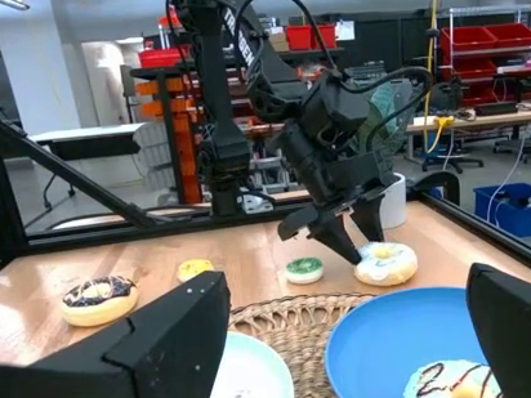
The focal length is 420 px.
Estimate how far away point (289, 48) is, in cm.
215.0
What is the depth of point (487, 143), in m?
3.75
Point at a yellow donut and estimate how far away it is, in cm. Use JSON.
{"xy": [387, 267], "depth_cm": 49.1}
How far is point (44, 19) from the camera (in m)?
4.21
